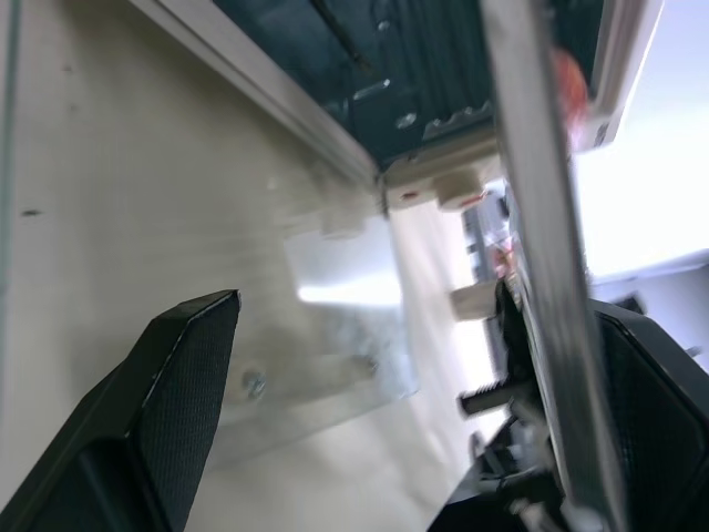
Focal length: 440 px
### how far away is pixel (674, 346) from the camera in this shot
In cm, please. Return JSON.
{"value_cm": 6.9}

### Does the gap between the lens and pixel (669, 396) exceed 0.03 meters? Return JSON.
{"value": true}

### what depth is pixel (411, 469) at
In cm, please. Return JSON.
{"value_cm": 30.3}

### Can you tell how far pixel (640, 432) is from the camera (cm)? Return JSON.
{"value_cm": 6.7}

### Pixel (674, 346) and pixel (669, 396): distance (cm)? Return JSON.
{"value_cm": 1.1}

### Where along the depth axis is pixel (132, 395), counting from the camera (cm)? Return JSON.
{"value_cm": 6.1}

